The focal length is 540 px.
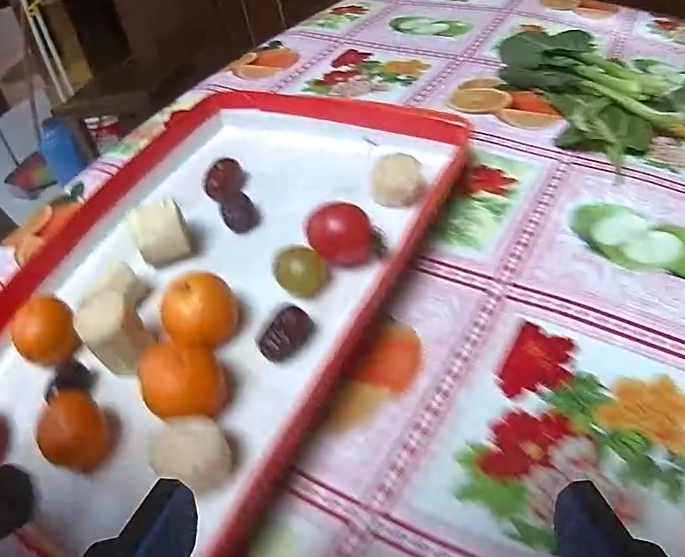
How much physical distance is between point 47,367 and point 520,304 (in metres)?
0.239

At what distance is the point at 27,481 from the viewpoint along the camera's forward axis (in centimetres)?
13.4

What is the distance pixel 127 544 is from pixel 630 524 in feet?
0.535

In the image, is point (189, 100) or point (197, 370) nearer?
point (197, 370)

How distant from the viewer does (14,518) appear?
12.4cm

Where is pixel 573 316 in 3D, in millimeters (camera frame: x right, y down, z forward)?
(102, 15, 224)

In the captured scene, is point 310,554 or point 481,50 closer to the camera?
point 310,554

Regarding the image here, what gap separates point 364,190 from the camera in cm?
30.8

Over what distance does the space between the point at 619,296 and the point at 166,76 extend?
139.5 cm

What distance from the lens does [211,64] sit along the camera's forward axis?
145.3cm

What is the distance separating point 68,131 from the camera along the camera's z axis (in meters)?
1.599

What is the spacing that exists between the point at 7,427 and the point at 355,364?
0.593 feet

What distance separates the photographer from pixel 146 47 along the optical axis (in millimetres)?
1520

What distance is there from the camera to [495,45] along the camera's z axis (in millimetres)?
442

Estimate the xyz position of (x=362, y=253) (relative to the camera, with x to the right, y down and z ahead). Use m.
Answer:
(0.009, -0.012, 0.254)

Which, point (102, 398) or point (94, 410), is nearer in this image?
point (94, 410)

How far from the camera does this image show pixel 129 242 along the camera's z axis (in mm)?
314
